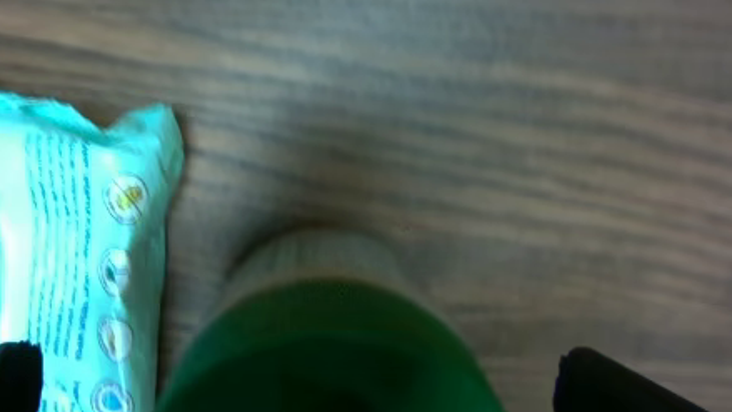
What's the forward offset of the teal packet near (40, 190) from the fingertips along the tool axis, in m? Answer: 0.052
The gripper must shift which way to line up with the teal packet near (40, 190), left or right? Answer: left
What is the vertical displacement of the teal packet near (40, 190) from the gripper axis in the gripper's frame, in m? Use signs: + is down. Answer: -0.010
